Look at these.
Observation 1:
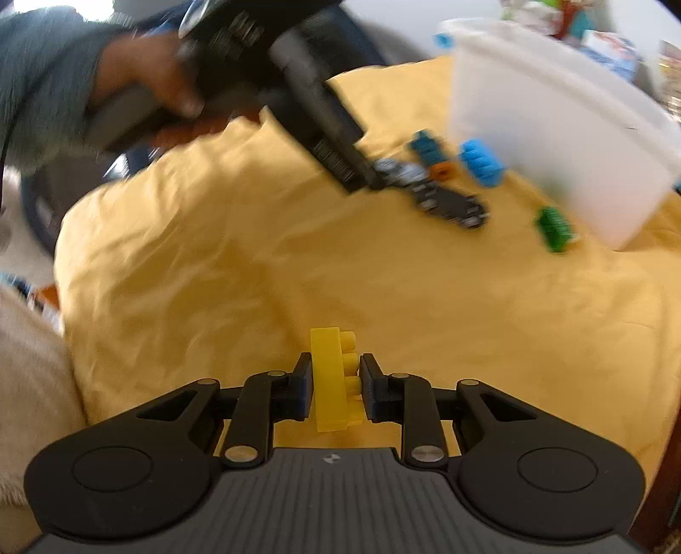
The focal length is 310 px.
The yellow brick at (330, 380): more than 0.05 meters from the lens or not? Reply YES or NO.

YES

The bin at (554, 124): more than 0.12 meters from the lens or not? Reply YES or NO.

YES

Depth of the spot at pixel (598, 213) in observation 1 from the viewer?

0.217 meters

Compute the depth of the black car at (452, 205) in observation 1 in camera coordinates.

0.238 meters

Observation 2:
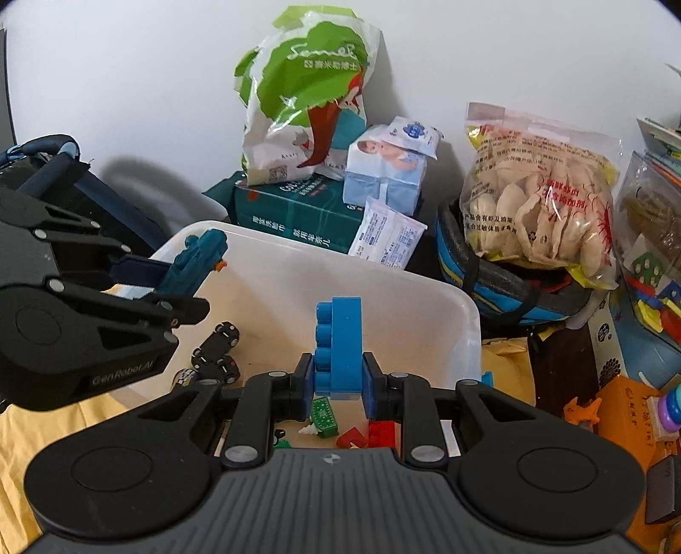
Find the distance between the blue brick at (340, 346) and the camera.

0.128 meters

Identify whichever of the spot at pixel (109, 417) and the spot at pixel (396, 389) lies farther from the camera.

the spot at pixel (109, 417)

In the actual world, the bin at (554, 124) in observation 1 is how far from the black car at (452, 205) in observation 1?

0.126 meters

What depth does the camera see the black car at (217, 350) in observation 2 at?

0.318 meters

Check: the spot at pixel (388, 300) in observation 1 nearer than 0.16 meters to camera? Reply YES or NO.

NO

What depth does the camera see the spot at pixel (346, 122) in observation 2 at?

0.402 meters

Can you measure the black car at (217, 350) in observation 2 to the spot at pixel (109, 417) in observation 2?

0.147 meters

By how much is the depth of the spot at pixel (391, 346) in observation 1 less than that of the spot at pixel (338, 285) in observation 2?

0.081 meters

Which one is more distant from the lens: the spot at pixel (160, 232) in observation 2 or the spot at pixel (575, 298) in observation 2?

the spot at pixel (160, 232) in observation 2

